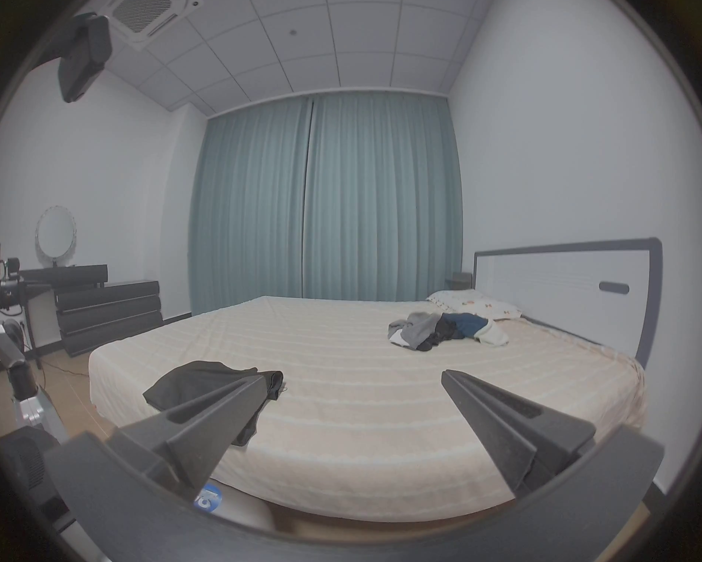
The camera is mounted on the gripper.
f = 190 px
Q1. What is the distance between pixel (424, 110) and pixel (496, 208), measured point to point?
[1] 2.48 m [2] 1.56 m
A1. 2

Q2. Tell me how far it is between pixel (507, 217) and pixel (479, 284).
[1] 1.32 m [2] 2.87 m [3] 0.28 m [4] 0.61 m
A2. 4

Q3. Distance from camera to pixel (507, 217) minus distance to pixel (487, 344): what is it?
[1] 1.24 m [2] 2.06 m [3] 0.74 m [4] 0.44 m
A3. 4

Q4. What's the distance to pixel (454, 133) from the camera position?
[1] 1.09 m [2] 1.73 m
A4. 2

